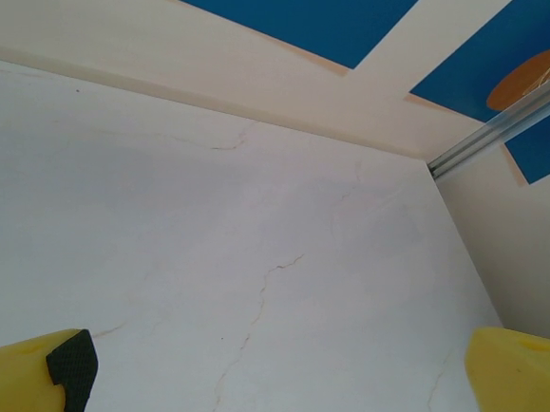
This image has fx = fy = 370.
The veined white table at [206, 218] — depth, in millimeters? 417 mm
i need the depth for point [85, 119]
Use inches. 15.5 in
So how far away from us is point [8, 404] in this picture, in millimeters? 66 mm
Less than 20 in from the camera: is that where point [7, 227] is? yep
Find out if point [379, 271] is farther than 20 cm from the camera yep
